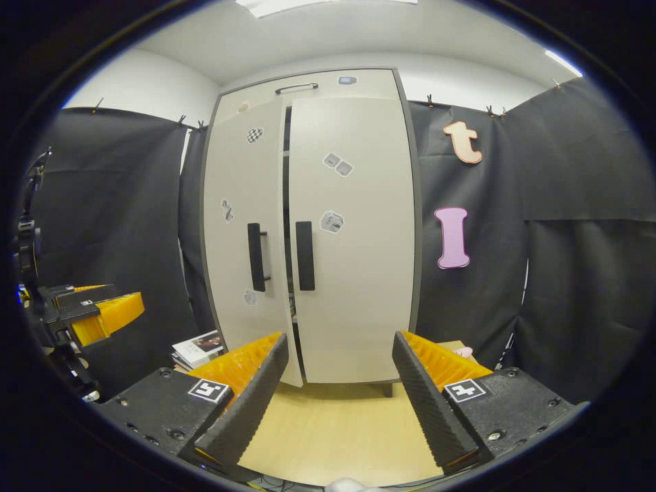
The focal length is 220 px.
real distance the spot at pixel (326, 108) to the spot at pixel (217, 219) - 15 in
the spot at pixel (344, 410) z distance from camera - 18 in
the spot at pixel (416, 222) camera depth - 17 in
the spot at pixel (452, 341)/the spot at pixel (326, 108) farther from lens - The spot at pixel (452, 341)
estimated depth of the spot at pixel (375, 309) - 17 in
